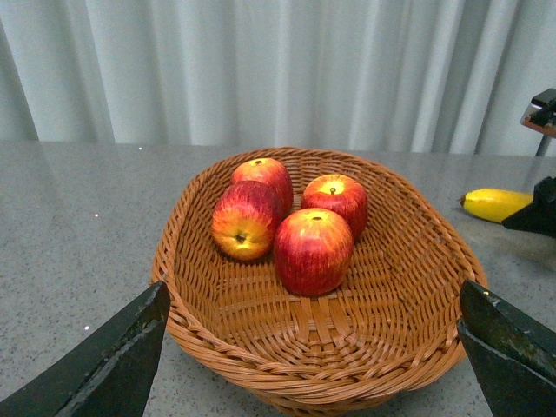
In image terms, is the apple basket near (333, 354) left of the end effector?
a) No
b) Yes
a) No
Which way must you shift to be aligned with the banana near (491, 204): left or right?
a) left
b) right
b) right
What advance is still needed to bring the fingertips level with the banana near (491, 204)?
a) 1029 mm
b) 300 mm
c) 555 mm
b) 300 mm
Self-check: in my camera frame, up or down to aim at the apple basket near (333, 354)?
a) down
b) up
a) down
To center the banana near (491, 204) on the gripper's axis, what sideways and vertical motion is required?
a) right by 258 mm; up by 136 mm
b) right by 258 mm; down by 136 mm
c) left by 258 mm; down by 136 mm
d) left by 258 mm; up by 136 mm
b) right by 258 mm; down by 136 mm
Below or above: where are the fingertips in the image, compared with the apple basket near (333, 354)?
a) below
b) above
b) above
